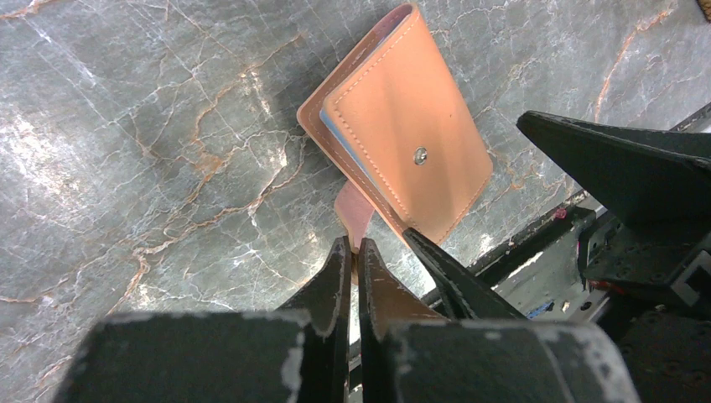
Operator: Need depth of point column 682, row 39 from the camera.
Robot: Roughly 326 mm.
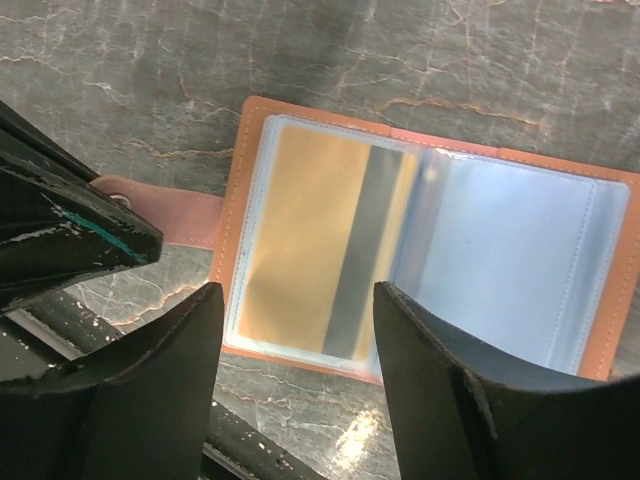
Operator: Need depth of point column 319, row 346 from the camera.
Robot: Roughly 180 mm.
